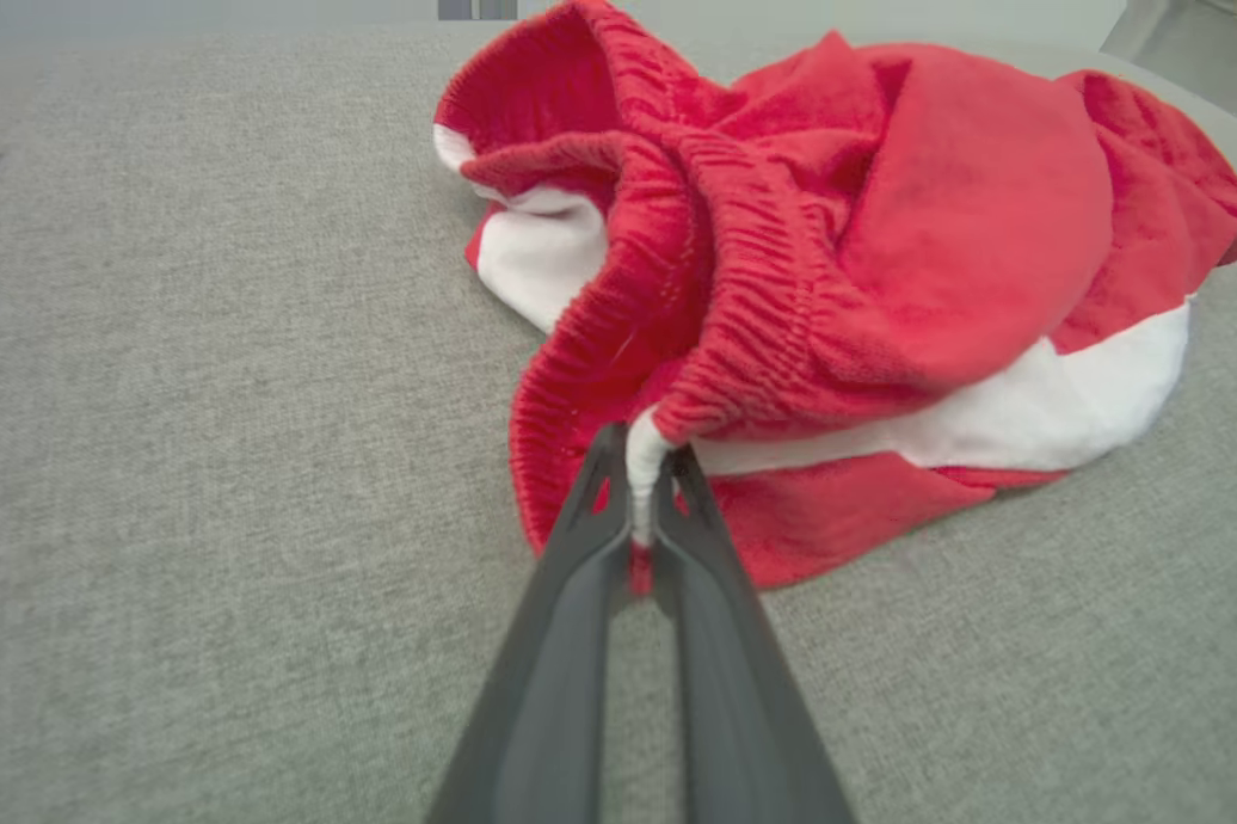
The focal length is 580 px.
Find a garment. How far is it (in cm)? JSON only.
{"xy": [731, 270], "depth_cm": 9.6}
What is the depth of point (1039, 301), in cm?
12.4
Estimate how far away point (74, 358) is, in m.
0.13
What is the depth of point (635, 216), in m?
0.11
